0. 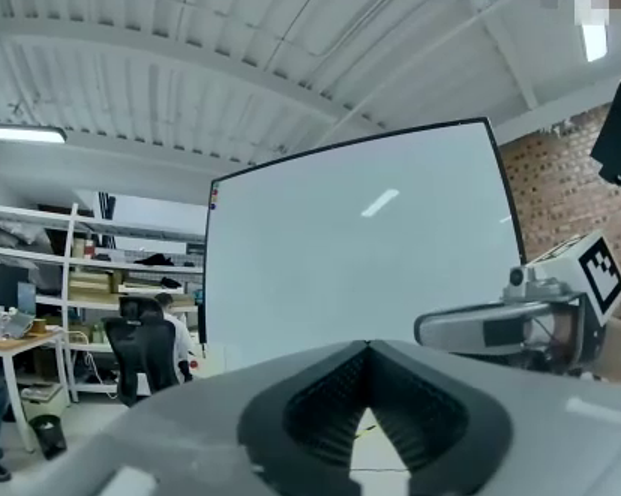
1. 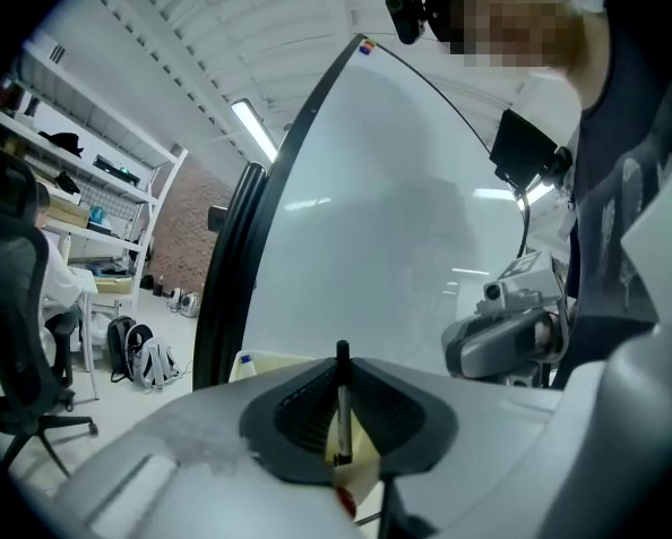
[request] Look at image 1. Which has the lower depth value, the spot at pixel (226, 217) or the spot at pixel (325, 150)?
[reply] the spot at pixel (226, 217)
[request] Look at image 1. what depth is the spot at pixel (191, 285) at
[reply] approx. 277.0 centimetres
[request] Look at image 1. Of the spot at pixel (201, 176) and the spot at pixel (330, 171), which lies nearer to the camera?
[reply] the spot at pixel (330, 171)
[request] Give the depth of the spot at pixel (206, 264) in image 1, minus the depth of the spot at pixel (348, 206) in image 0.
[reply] 208.7 centimetres
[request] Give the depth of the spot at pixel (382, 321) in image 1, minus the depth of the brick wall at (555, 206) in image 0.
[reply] -99.5 centimetres
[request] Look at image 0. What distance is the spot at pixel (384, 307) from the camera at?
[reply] approx. 62.3 centimetres
